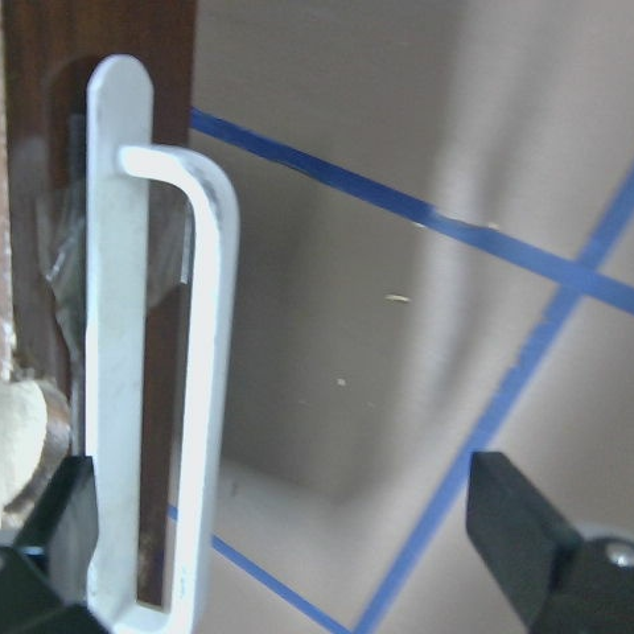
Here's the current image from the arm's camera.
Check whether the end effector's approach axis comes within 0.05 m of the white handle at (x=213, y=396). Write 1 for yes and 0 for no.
1
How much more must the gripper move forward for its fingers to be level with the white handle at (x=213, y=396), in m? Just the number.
0.010
